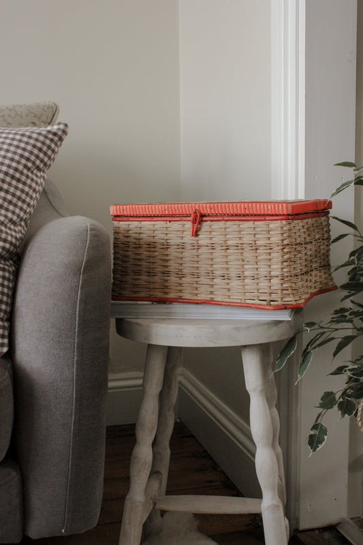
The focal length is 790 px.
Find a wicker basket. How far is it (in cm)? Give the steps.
Location: (223, 253)
Edge pixels: (114, 253), (329, 253)
Size in the image = 329 - 114 = 215 px
True size ~ 36.6 cm
Depth = focal length * true size / size in the image = 790 * 36.6 / 215 = 134.5 cm
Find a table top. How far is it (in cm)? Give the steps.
Location: (208, 330)
Edge pixels: (117, 332), (300, 326)
Size in the image = sqrt((300 - 117)**2 + (332 - 326)**2) = 183 px
True size ~ 30.2 cm
Depth = focal length * true size / size in the image = 790 * 30.2 / 183 = 130.4 cm
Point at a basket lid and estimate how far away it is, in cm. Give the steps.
Location: (222, 209)
Edge pixels: (109, 211), (330, 207)
Size in the image = sqrt((330 - 109)**2 + (211 - 207)**2) = 221 px
True size ~ 37.3 cm
Depth = focal length * true size / size in the image = 790 * 37.3 / 221 = 133.3 cm
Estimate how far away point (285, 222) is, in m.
1.282
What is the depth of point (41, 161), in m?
1.469
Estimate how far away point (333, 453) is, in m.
1.591
